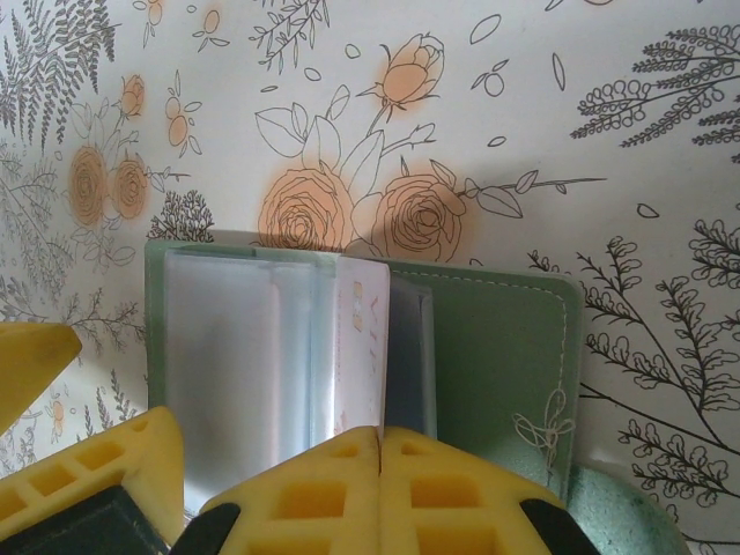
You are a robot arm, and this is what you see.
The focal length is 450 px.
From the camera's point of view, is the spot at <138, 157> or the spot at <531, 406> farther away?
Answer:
The spot at <138, 157>.
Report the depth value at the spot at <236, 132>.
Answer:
About 15.8 cm.
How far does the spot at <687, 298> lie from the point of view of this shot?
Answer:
8.7 cm from the camera.
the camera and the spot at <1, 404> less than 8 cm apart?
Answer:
Nope.
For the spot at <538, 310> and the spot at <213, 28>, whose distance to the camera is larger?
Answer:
The spot at <213, 28> is deeper.
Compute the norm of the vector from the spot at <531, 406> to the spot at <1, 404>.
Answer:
Roughly 20.3 cm.
